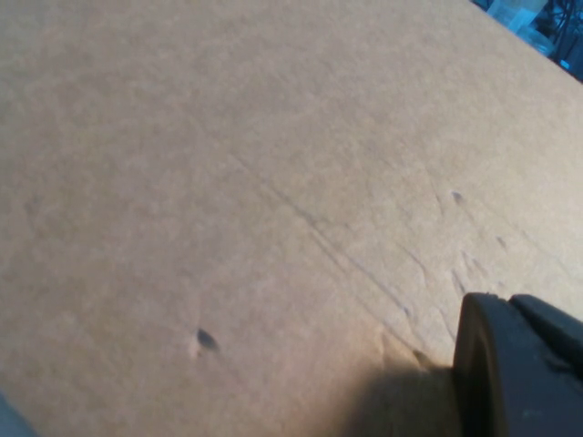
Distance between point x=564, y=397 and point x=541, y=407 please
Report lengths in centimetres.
0.5
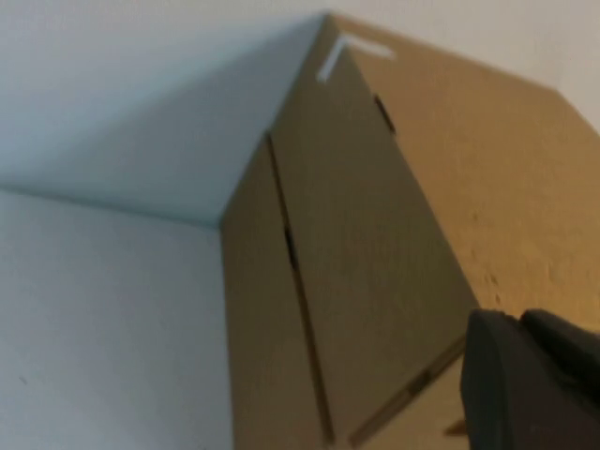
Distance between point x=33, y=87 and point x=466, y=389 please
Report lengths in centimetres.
52.0
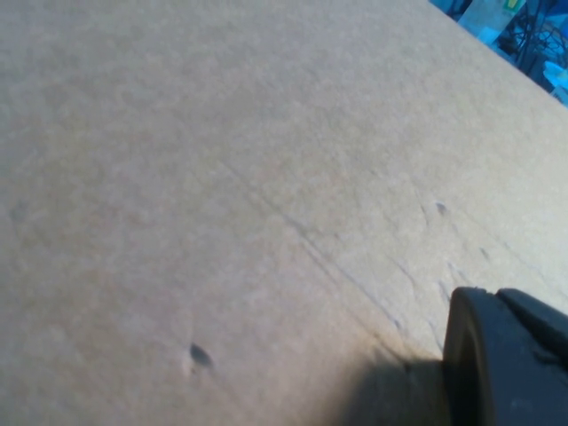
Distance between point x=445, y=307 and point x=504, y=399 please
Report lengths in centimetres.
6.3
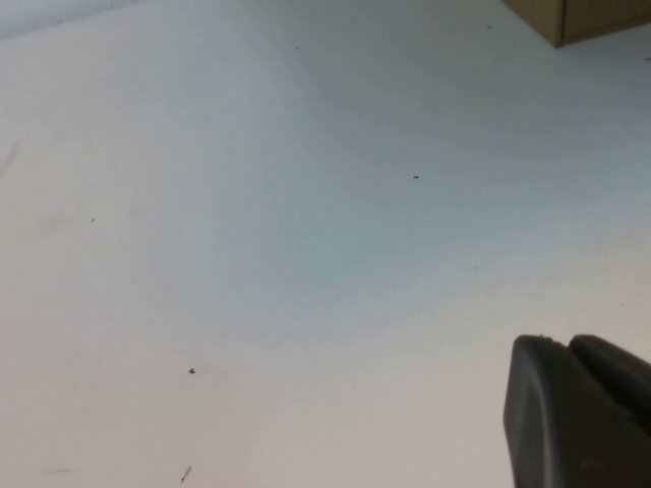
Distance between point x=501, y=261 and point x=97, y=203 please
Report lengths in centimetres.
26.1
